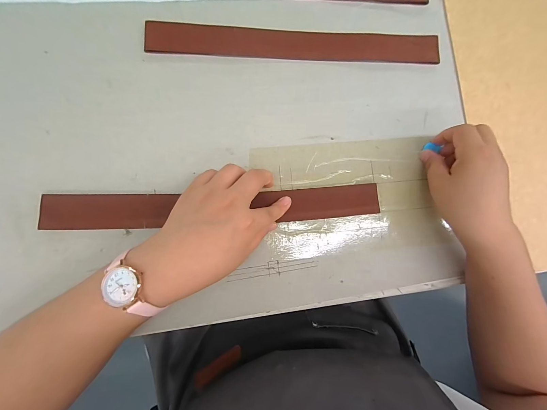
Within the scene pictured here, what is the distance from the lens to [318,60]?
0.303m

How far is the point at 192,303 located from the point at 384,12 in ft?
1.381

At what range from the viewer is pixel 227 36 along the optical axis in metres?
0.288

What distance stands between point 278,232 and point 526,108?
378 mm

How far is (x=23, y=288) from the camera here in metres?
0.238

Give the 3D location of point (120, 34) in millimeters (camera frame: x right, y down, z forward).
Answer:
(-172, -193, 276)

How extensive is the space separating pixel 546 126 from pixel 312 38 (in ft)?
1.111

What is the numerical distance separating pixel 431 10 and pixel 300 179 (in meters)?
0.292

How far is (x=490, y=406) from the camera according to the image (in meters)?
0.272

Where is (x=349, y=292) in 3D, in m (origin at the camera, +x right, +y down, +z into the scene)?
(0.087, 0.100, 0.280)

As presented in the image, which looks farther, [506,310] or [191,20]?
[191,20]

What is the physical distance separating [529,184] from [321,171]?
28.7 centimetres

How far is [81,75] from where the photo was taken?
0.268 m

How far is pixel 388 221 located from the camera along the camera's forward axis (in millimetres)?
292

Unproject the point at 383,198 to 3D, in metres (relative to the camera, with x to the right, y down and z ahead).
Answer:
(0.133, -0.008, 0.295)

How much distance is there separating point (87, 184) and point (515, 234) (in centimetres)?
42.9

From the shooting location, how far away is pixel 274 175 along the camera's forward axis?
281 millimetres

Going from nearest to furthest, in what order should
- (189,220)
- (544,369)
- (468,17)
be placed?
(189,220), (544,369), (468,17)

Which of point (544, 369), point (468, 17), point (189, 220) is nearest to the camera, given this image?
point (189, 220)

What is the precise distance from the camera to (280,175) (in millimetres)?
282

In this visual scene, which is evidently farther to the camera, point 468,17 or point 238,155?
point 468,17

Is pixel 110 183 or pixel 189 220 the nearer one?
pixel 189 220

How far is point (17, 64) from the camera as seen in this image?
0.844 ft
